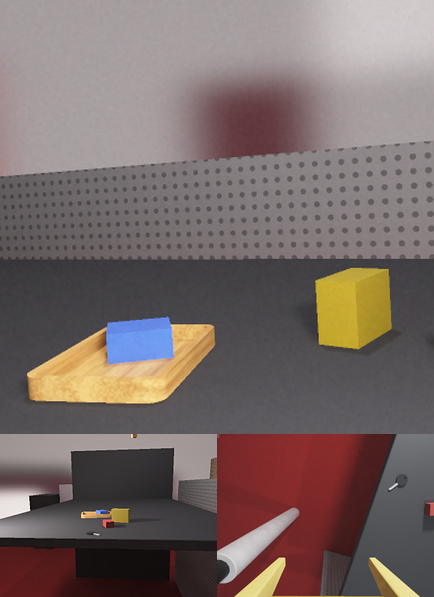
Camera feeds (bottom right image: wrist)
hand move to the key at [400, 481] (cm) ... right: 17.9, up: 8.8, forward: 24.0
